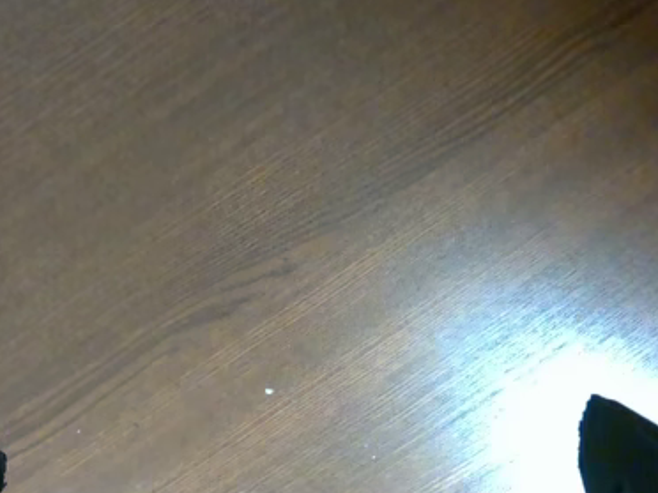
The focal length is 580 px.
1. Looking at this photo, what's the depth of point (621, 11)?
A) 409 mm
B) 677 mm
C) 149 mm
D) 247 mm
A
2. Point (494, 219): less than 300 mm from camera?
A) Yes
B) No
B
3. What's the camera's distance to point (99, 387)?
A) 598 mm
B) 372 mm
B
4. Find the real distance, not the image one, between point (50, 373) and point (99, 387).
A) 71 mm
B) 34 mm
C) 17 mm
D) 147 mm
B
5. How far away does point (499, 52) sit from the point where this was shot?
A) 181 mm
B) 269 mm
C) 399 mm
C
